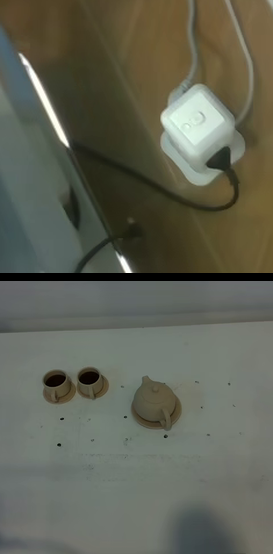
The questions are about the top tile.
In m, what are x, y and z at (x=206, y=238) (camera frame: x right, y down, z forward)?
(0.031, 0.046, 0.316)

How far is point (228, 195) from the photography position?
0.319m

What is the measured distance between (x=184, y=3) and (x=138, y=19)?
0.024 metres

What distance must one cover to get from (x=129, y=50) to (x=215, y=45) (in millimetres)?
44

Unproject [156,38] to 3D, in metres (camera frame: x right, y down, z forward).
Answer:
(0.010, -0.047, 0.347)

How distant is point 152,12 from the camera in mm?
350

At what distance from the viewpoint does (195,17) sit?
340mm

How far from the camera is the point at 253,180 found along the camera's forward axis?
313 millimetres

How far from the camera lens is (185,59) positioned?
1.117 feet

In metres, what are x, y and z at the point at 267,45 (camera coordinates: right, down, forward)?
(0.059, -0.041, 0.324)

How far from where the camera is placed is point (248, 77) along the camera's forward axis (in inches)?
12.73

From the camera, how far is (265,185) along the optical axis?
1.025ft

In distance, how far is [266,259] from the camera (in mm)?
309

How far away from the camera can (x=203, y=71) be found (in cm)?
33.0
